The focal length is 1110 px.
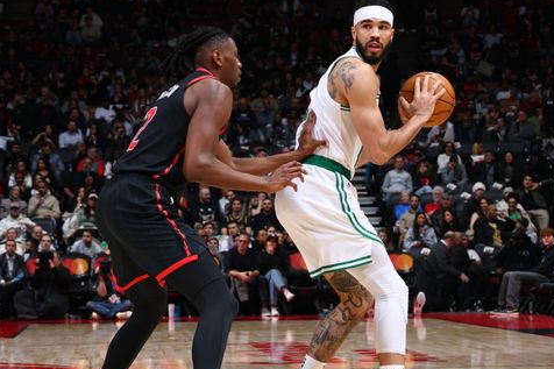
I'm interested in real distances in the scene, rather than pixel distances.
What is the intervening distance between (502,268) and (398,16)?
421 inches

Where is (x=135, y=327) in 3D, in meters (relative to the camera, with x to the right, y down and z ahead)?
(-0.61, 0.62, 4.78)

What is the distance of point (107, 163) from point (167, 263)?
1475 cm

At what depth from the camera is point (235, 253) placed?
1560 cm

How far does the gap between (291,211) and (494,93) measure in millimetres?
17614

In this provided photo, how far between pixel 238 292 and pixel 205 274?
36.7 ft

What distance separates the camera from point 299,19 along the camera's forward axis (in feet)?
82.3

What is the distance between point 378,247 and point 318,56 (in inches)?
743

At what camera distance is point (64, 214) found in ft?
56.3

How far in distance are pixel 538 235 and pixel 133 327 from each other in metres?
12.9

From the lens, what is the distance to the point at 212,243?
15.4 metres

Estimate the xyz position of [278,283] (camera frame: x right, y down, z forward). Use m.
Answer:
(0.02, 1.39, 15.50)

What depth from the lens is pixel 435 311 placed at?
53.6 ft

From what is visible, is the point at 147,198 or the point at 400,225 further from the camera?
the point at 400,225

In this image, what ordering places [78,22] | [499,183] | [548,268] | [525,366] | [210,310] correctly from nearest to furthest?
1. [210,310]
2. [525,366]
3. [548,268]
4. [499,183]
5. [78,22]

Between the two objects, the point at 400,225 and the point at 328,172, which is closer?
the point at 328,172

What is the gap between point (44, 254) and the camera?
49.3 feet

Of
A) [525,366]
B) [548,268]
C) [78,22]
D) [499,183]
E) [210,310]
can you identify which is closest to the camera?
[210,310]

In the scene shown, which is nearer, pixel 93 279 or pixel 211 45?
pixel 211 45

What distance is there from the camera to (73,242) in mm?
16305

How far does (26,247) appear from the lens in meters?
15.9

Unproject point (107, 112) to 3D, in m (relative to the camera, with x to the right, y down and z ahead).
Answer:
(-3.22, -1.37, 21.18)

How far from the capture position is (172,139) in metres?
4.71
